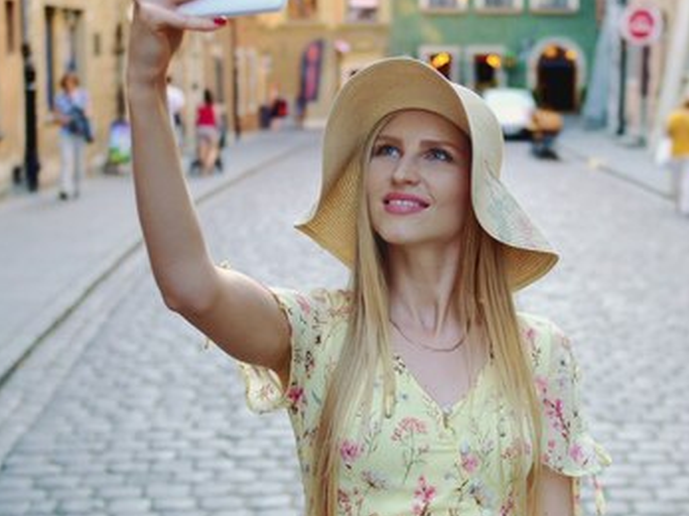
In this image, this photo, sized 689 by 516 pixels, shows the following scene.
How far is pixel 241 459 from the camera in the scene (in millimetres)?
7646

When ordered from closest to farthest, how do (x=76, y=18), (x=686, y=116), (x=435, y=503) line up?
(x=435, y=503)
(x=686, y=116)
(x=76, y=18)

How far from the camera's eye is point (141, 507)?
22.3 ft

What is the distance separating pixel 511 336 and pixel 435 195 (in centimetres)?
30

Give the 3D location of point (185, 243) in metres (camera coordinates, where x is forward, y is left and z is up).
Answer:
(2.58, 0.27, 0.03)

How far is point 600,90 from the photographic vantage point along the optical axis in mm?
50950

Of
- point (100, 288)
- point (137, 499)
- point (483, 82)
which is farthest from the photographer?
point (483, 82)

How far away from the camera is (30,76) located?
23.0 metres

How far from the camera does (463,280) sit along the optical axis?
2902mm

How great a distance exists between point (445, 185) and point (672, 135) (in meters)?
18.5

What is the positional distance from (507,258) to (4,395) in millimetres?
6714

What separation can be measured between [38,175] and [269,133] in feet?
81.7

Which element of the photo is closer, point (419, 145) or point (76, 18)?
point (419, 145)

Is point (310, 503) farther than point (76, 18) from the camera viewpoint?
No

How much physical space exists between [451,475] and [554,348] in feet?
1.31

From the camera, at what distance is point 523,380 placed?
9.13 ft

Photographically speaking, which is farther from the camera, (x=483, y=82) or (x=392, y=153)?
(x=483, y=82)

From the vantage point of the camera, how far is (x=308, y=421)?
282 cm

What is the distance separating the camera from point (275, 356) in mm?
2800

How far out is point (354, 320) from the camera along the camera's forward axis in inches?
111

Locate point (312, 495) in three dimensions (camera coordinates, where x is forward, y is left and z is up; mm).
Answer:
(2799, 58, -435)

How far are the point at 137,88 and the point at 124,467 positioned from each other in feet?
17.4

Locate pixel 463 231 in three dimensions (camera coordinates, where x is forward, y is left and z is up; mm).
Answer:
(2911, -229, 51)
